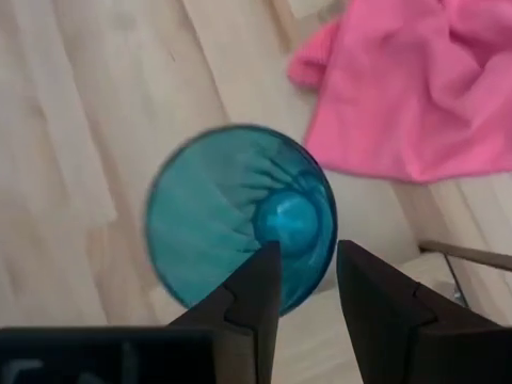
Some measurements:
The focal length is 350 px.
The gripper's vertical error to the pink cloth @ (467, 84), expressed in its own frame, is 4 cm up.
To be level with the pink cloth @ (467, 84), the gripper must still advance 18 cm.
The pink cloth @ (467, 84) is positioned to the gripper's right.
